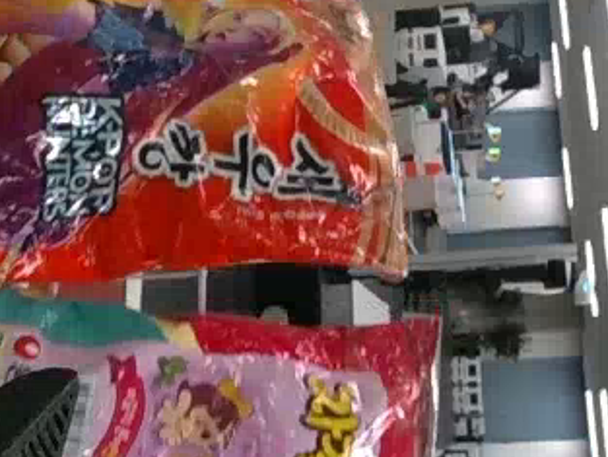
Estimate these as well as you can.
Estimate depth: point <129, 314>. 12.8 in
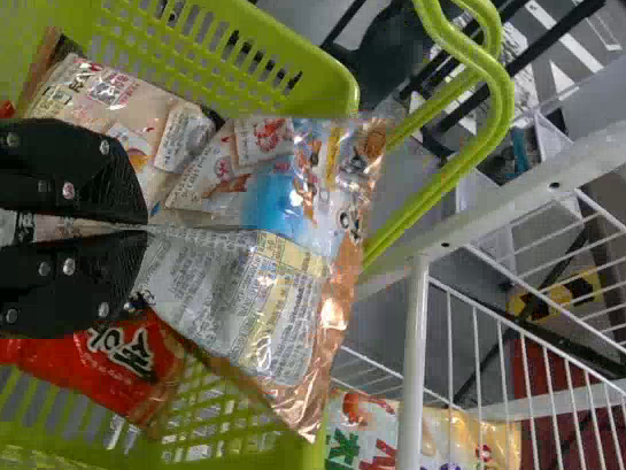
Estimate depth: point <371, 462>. 17.3 in
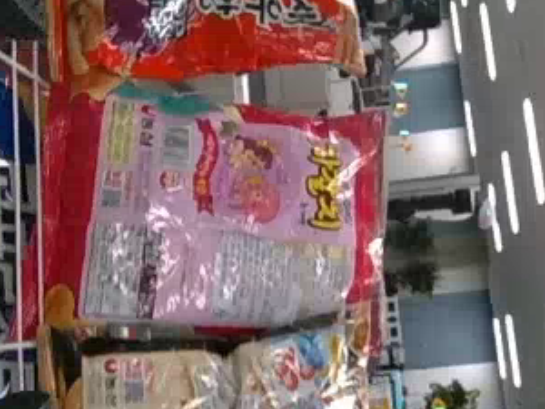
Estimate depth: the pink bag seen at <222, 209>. 17.8 in
